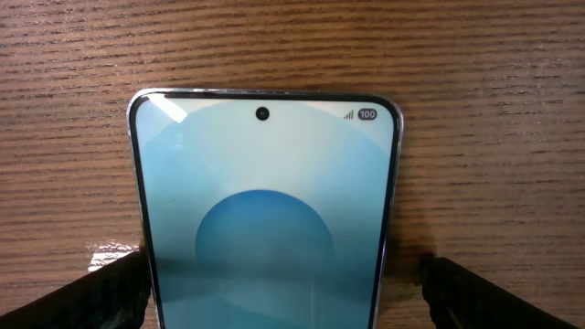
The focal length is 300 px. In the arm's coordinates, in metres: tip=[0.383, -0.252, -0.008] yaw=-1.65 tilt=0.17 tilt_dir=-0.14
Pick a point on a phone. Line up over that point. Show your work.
Phone: at (265, 210)
Going straight down, the gripper lands at: (290, 270)
Offset right in the picture ≈ -0.007 m
Offset up in the picture ≈ 0.024 m
Picture right, in the arm's axes = (cos(yaw), sin(yaw)) = (cos(-1.65), sin(-1.65)) = (-0.079, -0.997)
Picture up, in the arm's axes = (-sin(yaw), cos(yaw)) = (0.997, -0.079)
Move = offset right · picture right + offset up · picture up = -0.007 · (-0.079, -0.997) + 0.024 · (0.997, -0.079) = (0.024, 0.005) m
Target = tip + move = (0.383, -0.252) + (0.024, 0.005) = (0.407, -0.247) m
Distance to move = √(0.024² + 0.005²) = 0.025 m
Lined up before the move (within 0.02 m)? 0.025 ≥ 0.02, so no
